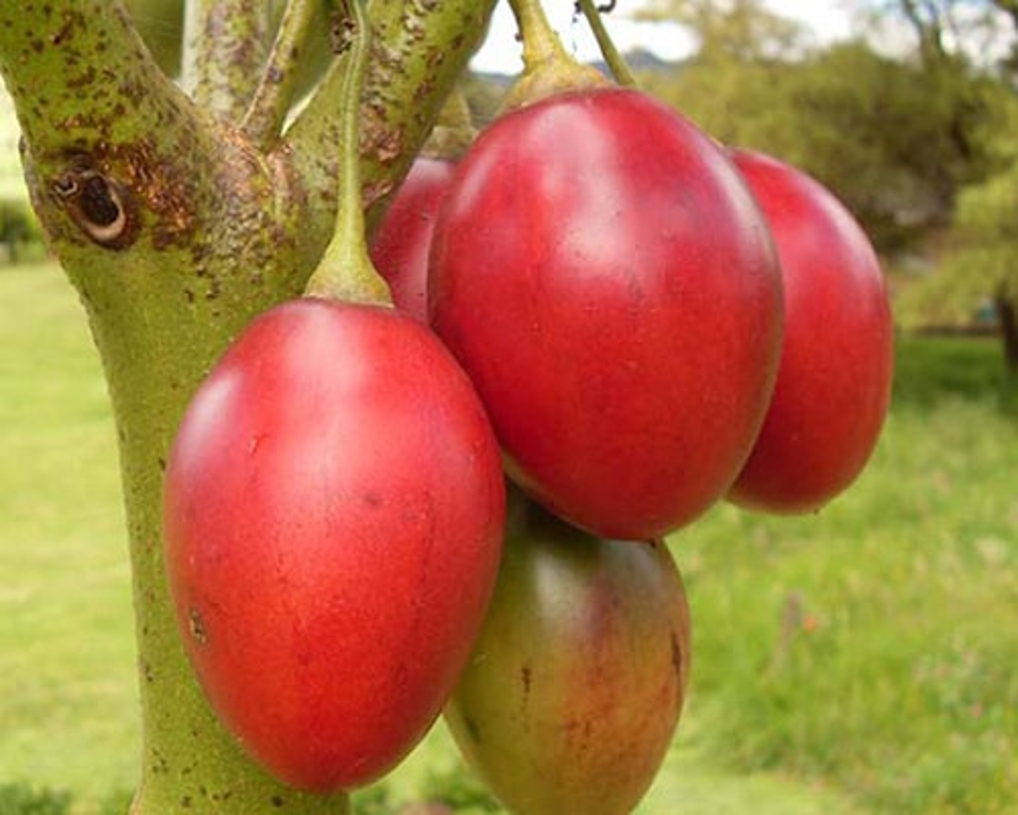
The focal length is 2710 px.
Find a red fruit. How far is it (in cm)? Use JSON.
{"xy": [332, 536], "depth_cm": 35.0}
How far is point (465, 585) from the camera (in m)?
0.359
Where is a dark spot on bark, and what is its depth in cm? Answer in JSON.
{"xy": [96, 204], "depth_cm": 39.4}
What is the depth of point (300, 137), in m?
0.413
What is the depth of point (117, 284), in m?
0.410
